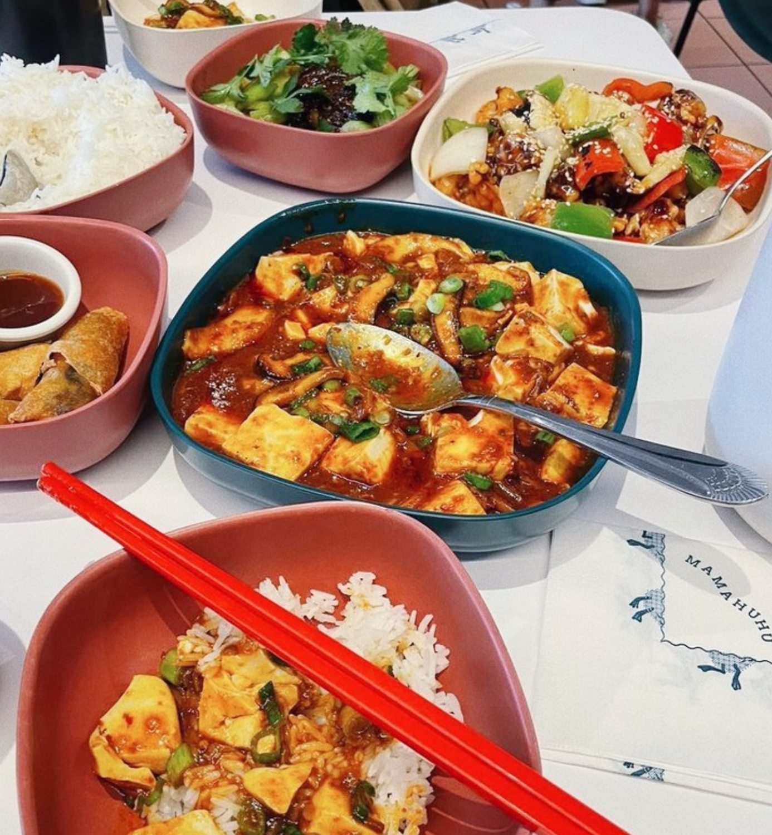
The silver spoon located at [447, 389]: how long? 8.0in.
The red bell pepper piece located at [638, 89]: how long? 1.6in.
Can I get the width of the pink bowl located at [301, 143]? 4.8in.
From where this photo was taken, how far away is the tofu cube located at [277, 442]? 21.2in.
In this image, which is closer: the pink bowl located at [301, 143] or the egg roll located at [54, 394]? The egg roll.
